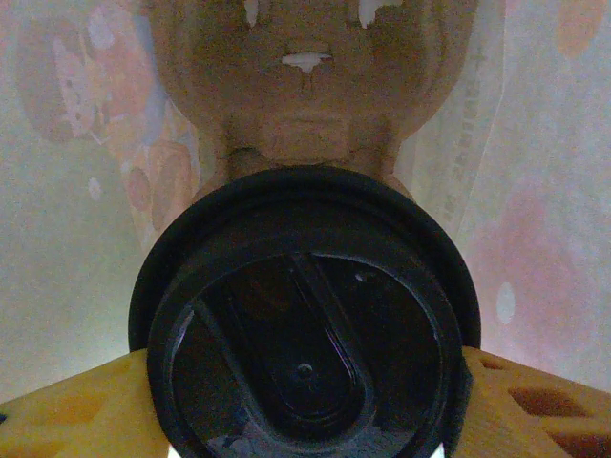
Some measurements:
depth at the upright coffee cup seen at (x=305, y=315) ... 8 centimetres
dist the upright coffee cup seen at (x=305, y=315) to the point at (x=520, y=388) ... 4 centimetres
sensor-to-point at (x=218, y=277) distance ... 7 centimetres
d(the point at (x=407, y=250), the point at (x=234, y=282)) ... 4 centimetres
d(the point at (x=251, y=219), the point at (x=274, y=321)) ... 2 centimetres
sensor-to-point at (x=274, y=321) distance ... 8 centimetres
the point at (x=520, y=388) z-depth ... 7 centimetres
